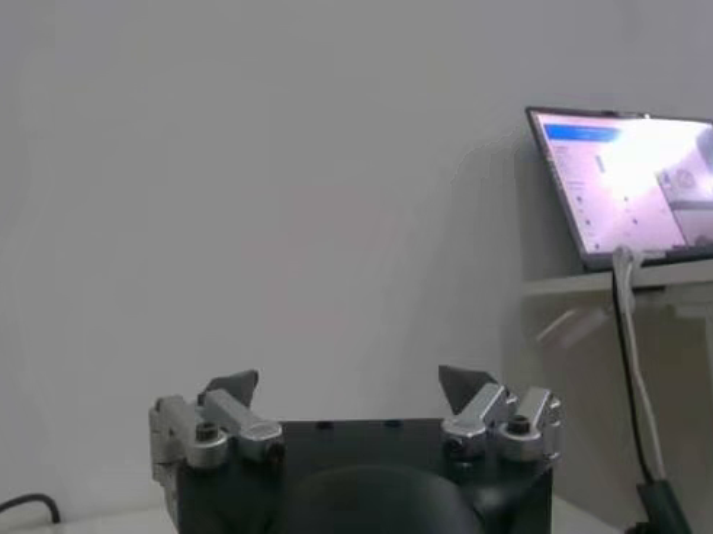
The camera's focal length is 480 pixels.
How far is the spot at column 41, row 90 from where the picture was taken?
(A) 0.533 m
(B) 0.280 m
A
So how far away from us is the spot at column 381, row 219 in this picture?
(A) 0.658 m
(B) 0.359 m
A
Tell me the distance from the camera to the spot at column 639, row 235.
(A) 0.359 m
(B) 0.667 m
B
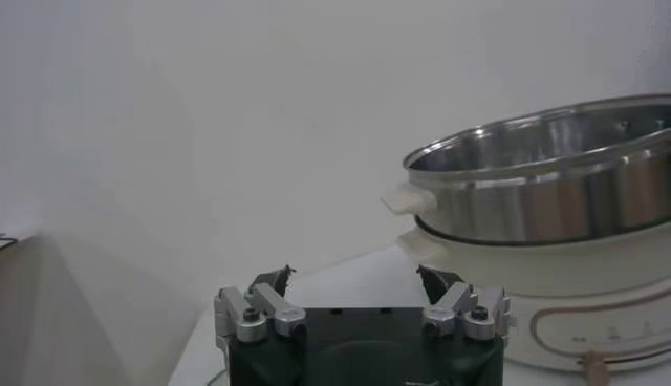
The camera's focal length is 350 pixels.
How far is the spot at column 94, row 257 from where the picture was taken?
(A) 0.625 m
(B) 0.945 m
A
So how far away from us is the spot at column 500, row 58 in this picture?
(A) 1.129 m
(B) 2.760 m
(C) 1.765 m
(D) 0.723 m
D
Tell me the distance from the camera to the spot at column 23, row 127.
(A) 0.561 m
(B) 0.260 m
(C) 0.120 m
A
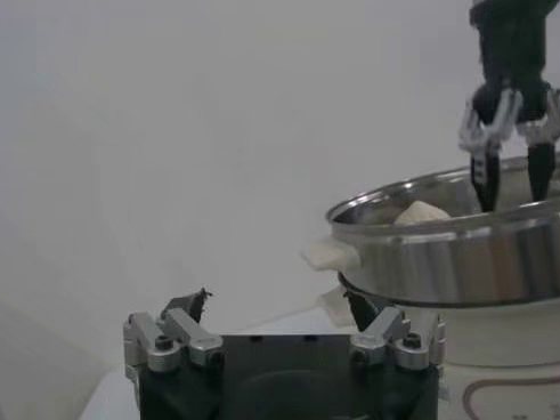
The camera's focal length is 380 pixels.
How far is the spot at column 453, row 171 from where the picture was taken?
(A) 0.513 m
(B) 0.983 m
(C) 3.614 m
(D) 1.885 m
A
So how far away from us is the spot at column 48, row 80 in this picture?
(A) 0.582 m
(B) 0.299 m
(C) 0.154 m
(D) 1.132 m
A
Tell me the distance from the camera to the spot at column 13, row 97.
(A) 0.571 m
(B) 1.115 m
A
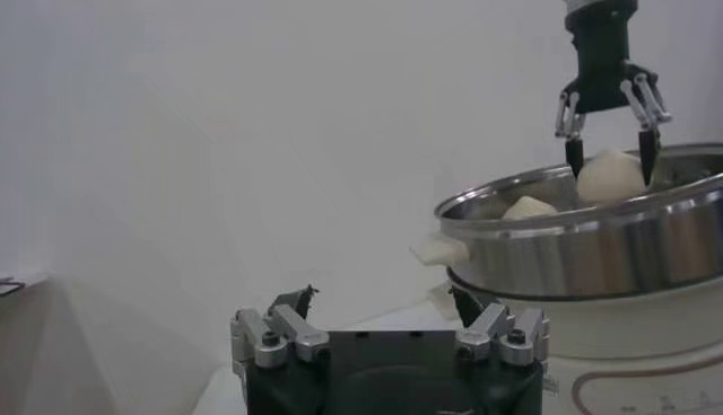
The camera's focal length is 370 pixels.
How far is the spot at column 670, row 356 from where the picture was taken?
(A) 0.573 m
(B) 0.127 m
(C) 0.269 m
C
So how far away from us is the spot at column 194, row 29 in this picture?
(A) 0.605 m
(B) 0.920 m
A
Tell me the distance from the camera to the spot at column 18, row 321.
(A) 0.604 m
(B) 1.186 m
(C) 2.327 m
A
